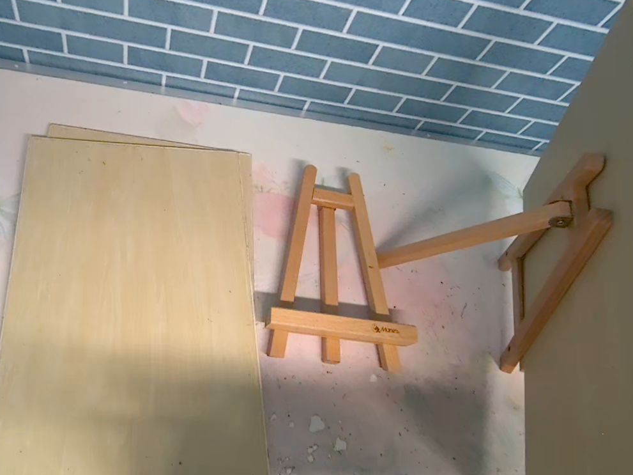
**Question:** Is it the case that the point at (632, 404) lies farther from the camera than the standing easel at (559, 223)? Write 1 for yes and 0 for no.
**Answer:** 0

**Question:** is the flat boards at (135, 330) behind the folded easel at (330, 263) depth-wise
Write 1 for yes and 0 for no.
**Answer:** 0

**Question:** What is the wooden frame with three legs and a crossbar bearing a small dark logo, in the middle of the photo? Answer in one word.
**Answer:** Easel

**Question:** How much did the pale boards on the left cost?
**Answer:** The photo doesn't show what the boards cost, so I can't tell.

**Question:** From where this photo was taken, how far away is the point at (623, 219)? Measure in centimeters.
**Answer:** 45.0

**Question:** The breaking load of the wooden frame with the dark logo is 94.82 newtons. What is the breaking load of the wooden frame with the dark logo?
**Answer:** Its breaking load is 94.82 newtons.

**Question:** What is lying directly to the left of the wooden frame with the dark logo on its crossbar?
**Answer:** A stack of flat, pale wooden boards is lying to its left.

